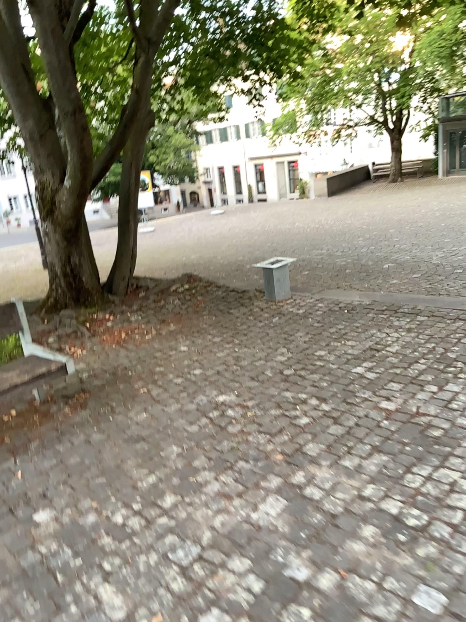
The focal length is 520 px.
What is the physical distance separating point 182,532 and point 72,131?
3585 millimetres

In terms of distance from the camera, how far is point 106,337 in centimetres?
491

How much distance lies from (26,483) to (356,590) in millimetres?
1731

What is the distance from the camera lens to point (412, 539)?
1.95 meters

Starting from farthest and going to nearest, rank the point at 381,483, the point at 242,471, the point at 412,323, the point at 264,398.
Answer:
1. the point at 412,323
2. the point at 264,398
3. the point at 242,471
4. the point at 381,483

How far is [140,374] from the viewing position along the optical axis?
393 cm

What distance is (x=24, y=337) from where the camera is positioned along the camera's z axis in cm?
349

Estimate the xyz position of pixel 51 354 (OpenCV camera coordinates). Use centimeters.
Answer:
(-114, 28, 321)

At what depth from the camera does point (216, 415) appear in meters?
3.13

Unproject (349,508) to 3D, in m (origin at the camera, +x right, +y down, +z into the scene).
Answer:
(0.48, 0.83, 2.16)

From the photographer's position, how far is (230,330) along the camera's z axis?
4688mm

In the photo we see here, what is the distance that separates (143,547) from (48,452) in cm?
110

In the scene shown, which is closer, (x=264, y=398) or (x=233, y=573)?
(x=233, y=573)

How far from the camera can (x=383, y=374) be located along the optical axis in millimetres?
3383

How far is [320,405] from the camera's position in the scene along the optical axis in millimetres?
3068

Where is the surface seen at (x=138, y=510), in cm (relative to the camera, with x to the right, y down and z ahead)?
(-43, 90, 232)

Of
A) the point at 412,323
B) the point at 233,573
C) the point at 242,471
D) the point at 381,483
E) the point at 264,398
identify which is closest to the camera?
the point at 233,573

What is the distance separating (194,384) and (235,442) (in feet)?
3.00

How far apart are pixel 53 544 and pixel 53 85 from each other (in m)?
3.69

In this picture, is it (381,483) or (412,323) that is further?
(412,323)

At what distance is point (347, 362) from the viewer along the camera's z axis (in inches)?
144

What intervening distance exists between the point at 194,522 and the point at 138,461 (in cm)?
63
